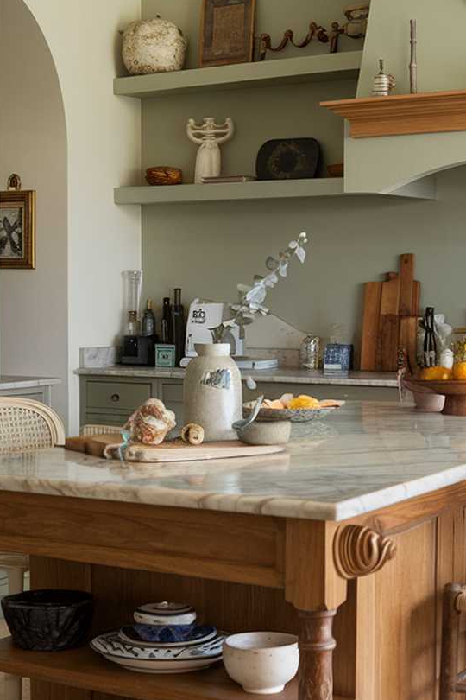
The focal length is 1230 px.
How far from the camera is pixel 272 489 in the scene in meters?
2.27

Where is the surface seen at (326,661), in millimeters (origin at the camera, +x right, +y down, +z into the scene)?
(169, 563, 2221)

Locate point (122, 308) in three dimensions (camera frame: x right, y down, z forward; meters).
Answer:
(-0.54, -0.20, 6.04)

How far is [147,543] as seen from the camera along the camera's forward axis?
2.39 m

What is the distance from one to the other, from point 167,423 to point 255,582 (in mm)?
587

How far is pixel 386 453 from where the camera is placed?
9.03 ft

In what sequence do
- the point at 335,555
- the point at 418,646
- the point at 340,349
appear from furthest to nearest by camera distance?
the point at 340,349, the point at 418,646, the point at 335,555

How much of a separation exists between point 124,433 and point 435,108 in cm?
248

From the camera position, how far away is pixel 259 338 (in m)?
5.87

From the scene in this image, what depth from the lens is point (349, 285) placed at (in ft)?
18.5

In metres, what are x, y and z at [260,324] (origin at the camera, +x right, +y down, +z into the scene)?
(0.13, -0.12, 5.86)

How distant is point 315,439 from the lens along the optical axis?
305cm

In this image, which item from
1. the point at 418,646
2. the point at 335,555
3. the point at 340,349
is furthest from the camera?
the point at 340,349

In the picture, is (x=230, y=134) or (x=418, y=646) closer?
(x=418, y=646)

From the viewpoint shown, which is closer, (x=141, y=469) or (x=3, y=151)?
(x=141, y=469)

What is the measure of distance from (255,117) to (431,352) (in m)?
1.45

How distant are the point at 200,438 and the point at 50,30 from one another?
3.24 metres

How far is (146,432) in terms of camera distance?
8.96 ft

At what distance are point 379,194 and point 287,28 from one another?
1033 mm

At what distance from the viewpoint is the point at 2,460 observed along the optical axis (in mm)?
2766

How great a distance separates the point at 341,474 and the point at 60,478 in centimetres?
56

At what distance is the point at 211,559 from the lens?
7.61 feet

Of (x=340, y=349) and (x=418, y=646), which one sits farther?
(x=340, y=349)
